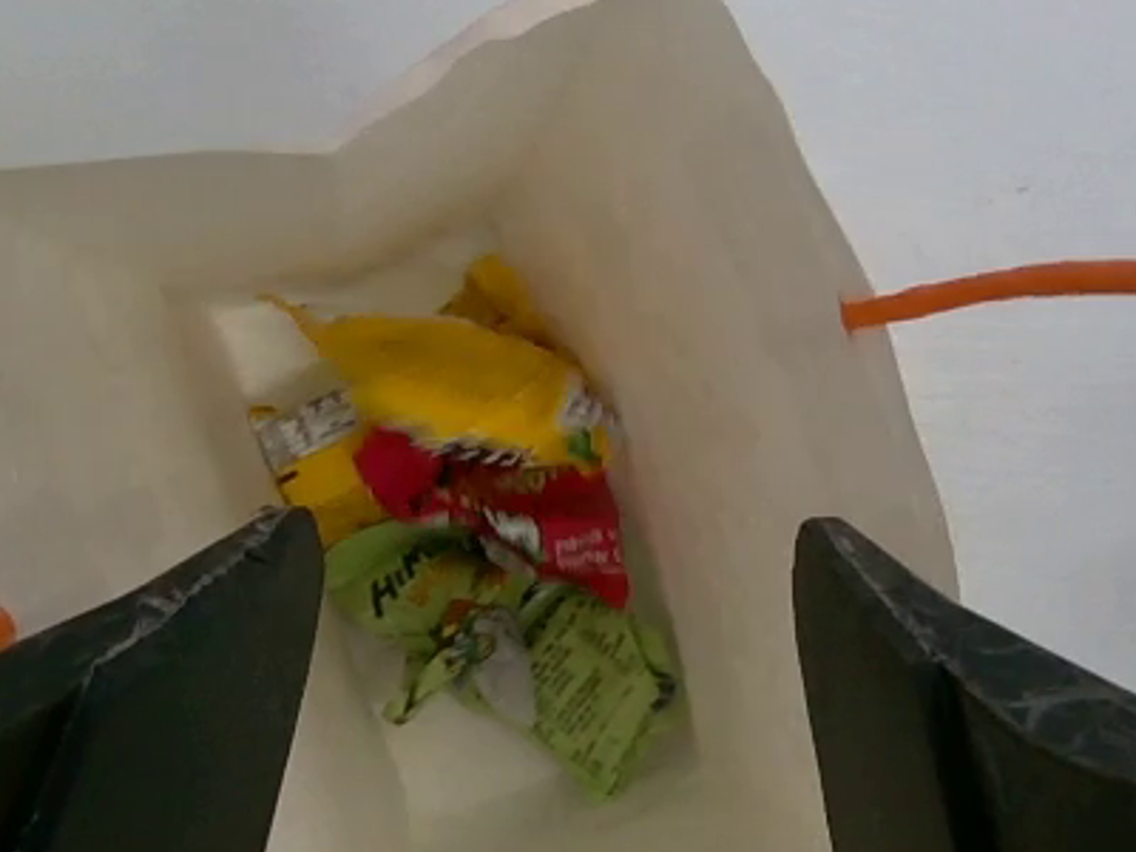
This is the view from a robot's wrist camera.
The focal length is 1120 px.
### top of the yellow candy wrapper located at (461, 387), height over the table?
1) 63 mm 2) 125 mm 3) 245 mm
1)

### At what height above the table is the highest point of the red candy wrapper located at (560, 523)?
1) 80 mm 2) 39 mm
2)

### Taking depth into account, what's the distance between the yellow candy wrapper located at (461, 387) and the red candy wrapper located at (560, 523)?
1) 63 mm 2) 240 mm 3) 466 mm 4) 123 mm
1)

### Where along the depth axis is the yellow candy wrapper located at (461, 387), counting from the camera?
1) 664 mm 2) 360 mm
2)

